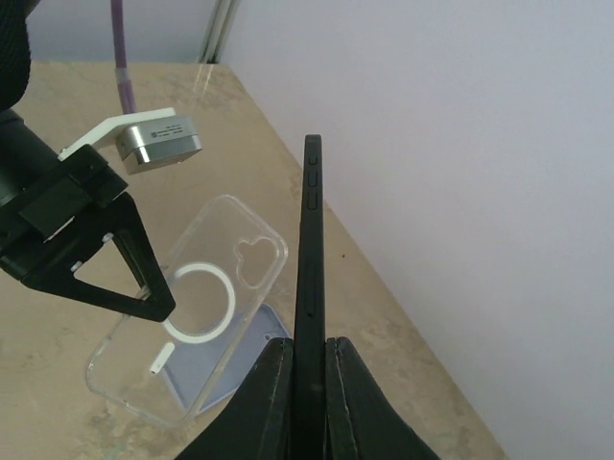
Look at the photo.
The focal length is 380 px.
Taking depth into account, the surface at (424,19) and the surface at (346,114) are 0.17 m apart.
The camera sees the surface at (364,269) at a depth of 0.61 m.
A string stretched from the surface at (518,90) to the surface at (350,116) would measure 0.24 m.
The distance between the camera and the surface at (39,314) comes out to 0.37 m.
